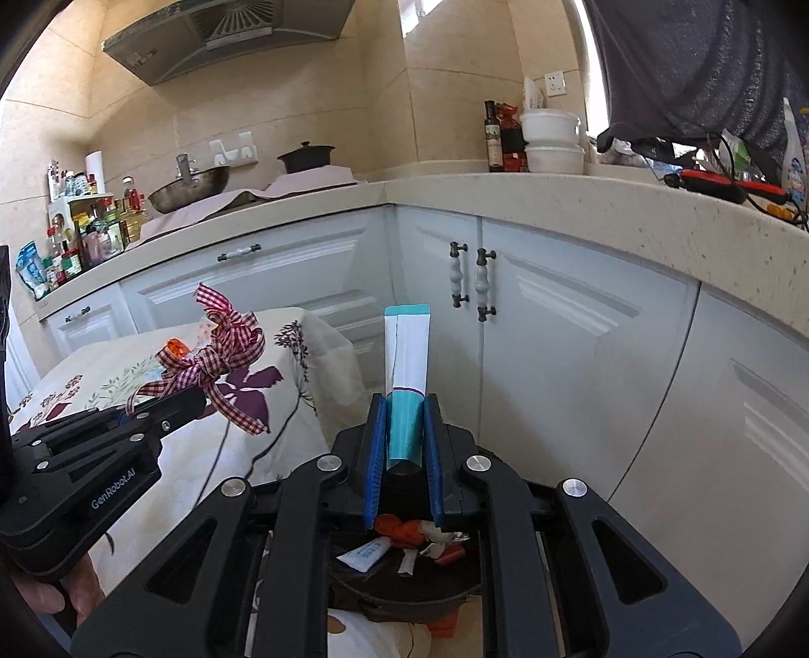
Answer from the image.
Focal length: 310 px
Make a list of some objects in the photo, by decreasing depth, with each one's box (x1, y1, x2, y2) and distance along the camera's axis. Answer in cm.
black cooking pot: [277, 141, 335, 174], 87.1 cm
dark glass bottle: [484, 100, 504, 172], 74.2 cm
white plastic container: [525, 145, 584, 175], 67.2 cm
white plastic container: [520, 108, 581, 146], 65.1 cm
orange wrapper: [374, 514, 425, 548], 40.5 cm
orange wrapper: [165, 338, 190, 359], 34.1 cm
white plastic tube: [397, 549, 418, 577], 33.1 cm
white plastic tube: [337, 537, 392, 573], 33.0 cm

